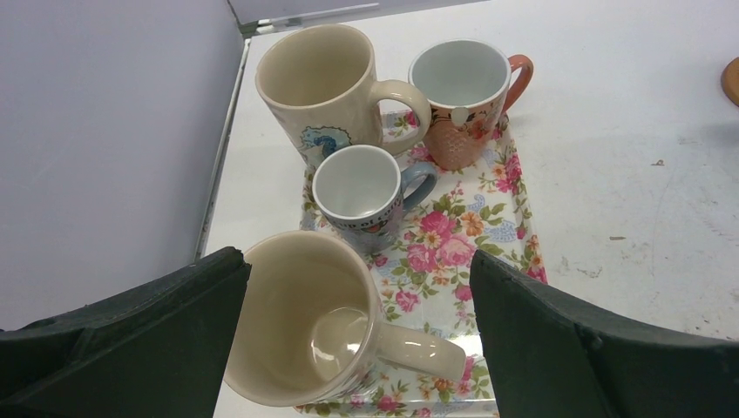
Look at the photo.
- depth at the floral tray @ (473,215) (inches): 14
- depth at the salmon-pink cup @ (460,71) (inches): 13
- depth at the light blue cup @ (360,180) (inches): 13
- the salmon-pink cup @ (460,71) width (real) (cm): 9
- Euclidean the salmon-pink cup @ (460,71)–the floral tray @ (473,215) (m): 0.13
